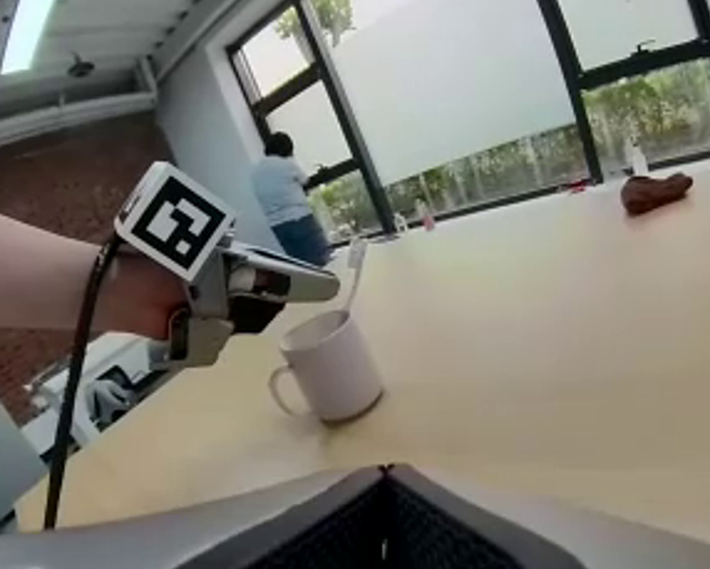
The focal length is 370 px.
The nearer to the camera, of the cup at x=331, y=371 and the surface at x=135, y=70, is the cup at x=331, y=371.
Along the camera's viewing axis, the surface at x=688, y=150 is 1701 mm out.
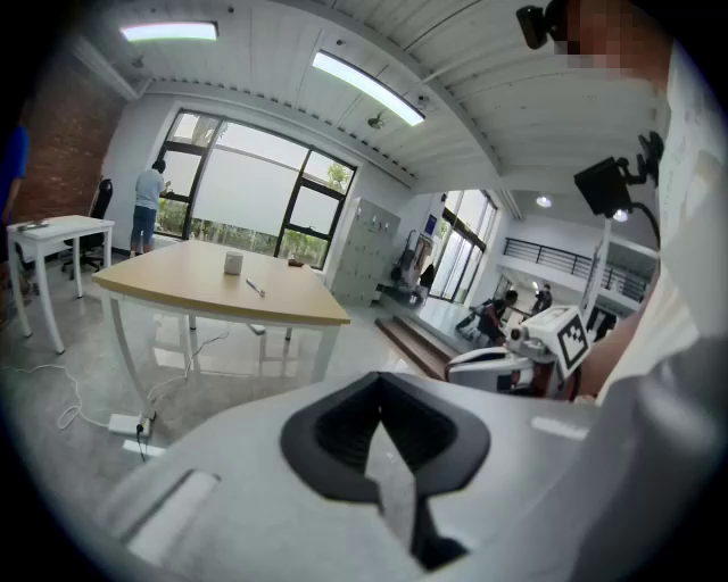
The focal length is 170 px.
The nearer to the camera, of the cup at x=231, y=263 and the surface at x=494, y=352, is the surface at x=494, y=352.
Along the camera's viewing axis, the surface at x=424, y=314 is 3050 mm out.
